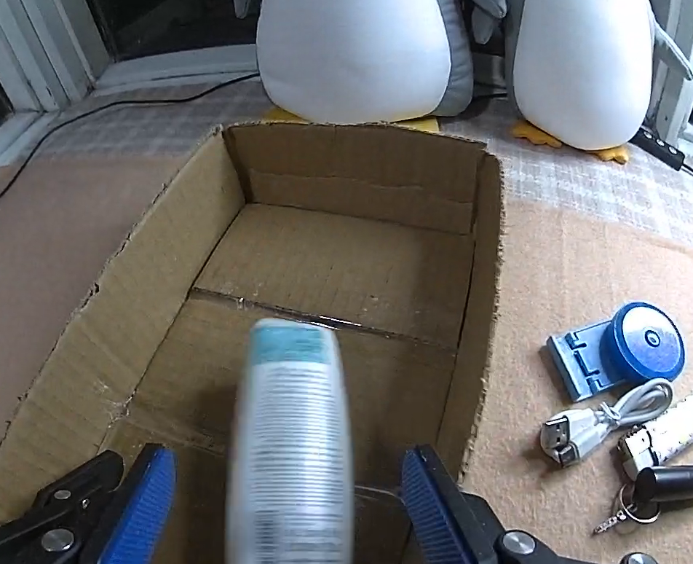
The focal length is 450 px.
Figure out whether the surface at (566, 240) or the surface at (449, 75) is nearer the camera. Looks like the surface at (566, 240).
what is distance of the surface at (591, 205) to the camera Looks like 29.1 centimeters.
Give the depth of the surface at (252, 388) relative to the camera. Close to 17.1 centimeters.
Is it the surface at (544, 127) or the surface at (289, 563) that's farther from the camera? The surface at (544, 127) is the farther one.
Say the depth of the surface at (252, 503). It's 14.4 centimeters away.
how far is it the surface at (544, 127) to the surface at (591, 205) Somewhere around 7.6 centimeters.
